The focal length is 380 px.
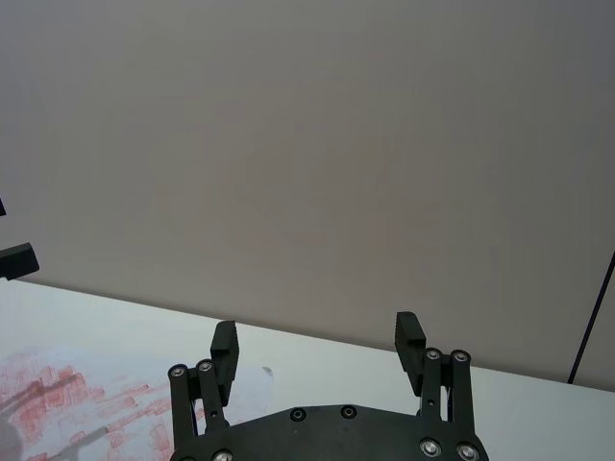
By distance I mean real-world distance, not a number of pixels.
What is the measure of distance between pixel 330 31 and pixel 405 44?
0.215 ft

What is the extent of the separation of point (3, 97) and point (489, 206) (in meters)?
0.54

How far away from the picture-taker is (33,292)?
465mm

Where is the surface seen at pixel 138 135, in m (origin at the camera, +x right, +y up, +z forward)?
(-0.180, 0.100, 0.397)

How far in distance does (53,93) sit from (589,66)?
0.51 m

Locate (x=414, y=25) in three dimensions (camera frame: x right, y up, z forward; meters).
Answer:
(0.087, 0.169, 0.308)

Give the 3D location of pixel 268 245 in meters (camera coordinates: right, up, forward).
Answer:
(-0.045, -0.016, 0.417)

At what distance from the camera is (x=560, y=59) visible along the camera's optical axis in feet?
0.97

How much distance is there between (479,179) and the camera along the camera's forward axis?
33.7cm

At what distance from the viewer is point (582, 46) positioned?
29.0cm

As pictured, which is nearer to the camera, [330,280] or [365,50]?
[365,50]

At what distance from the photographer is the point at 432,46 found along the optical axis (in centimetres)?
31.0

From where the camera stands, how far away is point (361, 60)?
12.65 inches

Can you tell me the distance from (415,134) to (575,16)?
0.466 ft

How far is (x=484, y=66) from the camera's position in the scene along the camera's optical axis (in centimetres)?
30.6

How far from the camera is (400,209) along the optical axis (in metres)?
0.37

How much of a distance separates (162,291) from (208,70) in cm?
27.8

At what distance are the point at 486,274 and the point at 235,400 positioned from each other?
0.912ft

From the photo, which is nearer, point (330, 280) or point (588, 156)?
point (588, 156)

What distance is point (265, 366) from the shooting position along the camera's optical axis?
1.278 feet
